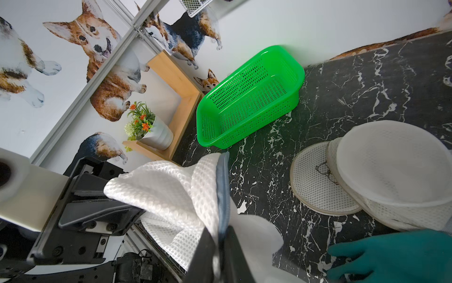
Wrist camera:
* **fingers-to-teal glove vertical offset, tool frame:** 6.7 in down.
* **gripper advance to level with the teal glove:** 3.0 in.
* **the teal glove side relative to gripper (left/right):** Right.
